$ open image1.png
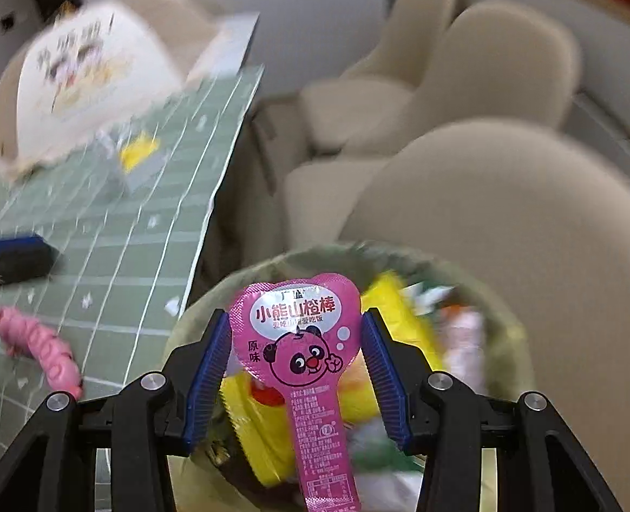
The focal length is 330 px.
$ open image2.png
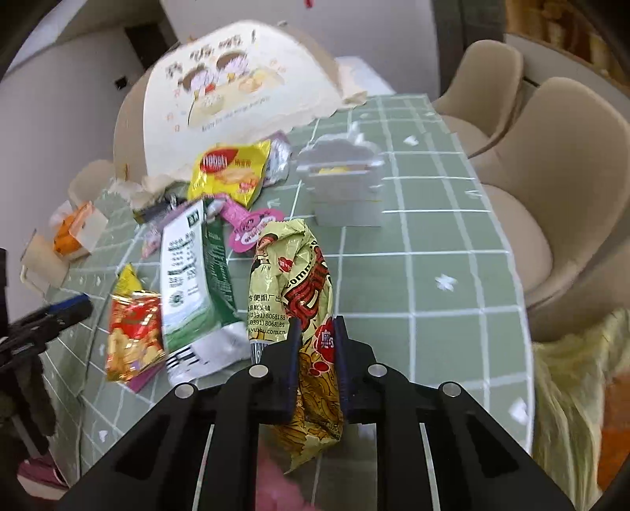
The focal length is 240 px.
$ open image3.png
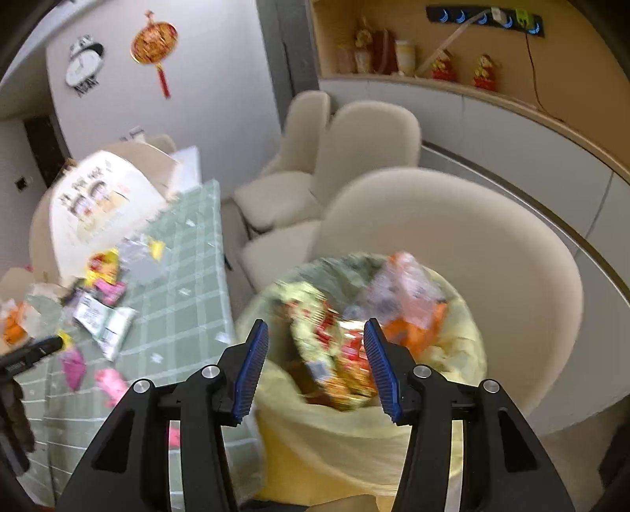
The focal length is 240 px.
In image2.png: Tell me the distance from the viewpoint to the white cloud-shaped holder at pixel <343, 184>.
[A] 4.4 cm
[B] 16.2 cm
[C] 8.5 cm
[B] 16.2 cm
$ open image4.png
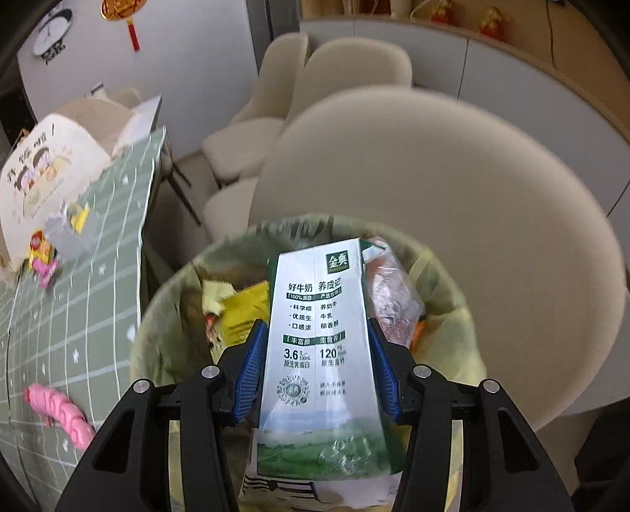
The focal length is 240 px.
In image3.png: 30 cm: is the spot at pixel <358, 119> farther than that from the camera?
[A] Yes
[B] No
[A] Yes
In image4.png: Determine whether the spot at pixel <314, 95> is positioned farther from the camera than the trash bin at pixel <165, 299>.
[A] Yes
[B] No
[A] Yes
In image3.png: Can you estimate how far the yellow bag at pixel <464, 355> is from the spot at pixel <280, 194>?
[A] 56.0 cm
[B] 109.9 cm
[B] 109.9 cm
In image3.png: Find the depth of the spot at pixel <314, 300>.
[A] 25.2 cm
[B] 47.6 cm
[A] 25.2 cm
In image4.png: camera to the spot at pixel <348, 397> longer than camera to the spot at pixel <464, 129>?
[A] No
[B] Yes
[A] No
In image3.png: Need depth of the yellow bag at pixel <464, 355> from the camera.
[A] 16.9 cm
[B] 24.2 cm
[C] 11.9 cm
[A] 16.9 cm
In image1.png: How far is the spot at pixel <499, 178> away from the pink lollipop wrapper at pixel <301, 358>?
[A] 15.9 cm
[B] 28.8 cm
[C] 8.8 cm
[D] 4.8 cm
[A] 15.9 cm
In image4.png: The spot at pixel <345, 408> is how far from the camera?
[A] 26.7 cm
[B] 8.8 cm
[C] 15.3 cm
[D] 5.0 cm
[B] 8.8 cm
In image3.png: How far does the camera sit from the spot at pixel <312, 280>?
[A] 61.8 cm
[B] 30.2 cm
[B] 30.2 cm
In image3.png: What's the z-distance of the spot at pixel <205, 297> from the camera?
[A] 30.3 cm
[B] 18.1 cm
[A] 30.3 cm
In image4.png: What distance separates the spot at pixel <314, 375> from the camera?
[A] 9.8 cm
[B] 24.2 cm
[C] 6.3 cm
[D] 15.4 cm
[A] 9.8 cm
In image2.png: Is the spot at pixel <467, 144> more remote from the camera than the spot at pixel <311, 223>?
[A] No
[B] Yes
[B] Yes
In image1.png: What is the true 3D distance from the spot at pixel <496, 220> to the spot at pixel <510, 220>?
1.0 cm
